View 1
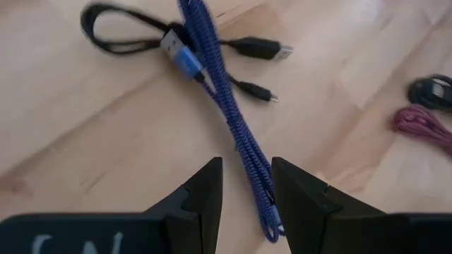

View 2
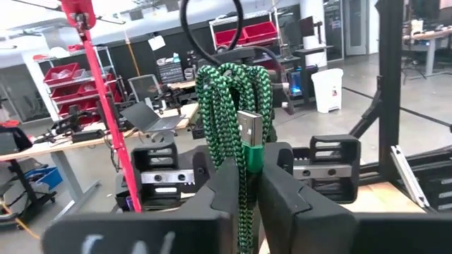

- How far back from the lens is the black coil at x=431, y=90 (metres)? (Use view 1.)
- 0.238m
